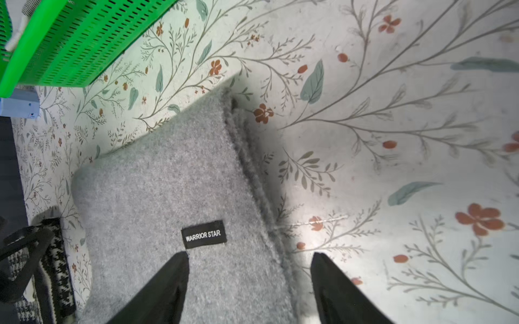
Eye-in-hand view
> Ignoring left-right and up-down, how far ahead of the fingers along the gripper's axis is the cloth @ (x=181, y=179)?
0.083 meters.
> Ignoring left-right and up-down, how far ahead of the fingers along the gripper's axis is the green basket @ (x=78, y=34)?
0.191 meters.
